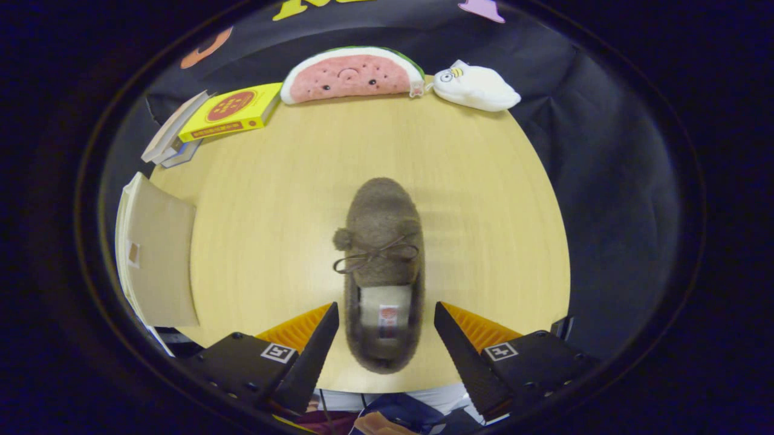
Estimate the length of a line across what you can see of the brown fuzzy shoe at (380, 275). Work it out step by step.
True size ≈ 7.3 cm
Edge pixels: (344, 277), (425, 274)
Size in the image = sqrt((425 - 344)^2 + (277 - 274)^2) = 81 px
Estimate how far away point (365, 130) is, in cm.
31.1
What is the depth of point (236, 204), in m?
0.242
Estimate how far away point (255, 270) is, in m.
0.212
